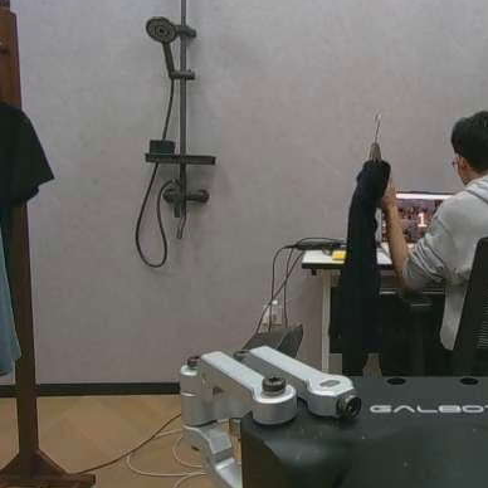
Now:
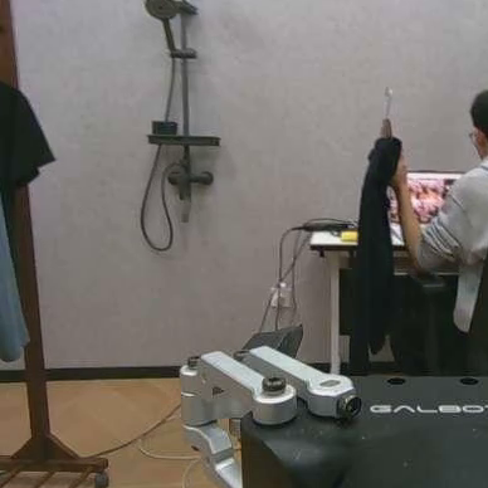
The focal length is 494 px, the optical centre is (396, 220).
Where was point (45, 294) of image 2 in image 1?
[39, 310]
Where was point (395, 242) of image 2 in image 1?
[384, 261]
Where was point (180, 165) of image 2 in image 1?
[176, 183]
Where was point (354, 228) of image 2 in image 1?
[344, 247]
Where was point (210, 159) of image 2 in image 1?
[206, 177]
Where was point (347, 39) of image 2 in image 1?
[342, 63]
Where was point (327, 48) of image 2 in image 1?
[322, 71]
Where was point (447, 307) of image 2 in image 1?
[433, 326]
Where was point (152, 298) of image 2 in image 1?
[145, 314]
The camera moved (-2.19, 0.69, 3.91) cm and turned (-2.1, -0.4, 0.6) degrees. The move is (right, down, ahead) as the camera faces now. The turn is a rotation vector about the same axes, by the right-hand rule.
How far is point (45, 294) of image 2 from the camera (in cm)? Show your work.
In image 1: (39, 310)
Lens distortion: too large to triangulate
Depth ≈ 217.0 cm
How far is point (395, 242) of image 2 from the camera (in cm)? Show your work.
In image 1: (384, 261)
Lens distortion: small
With the camera's turn undone = (384, 261) rotated by (2.1, 0.4, -0.6) degrees = (388, 243)
Shift in x = 388 - 395 = -7 px, too small to triangulate
Depth ≈ 181.0 cm
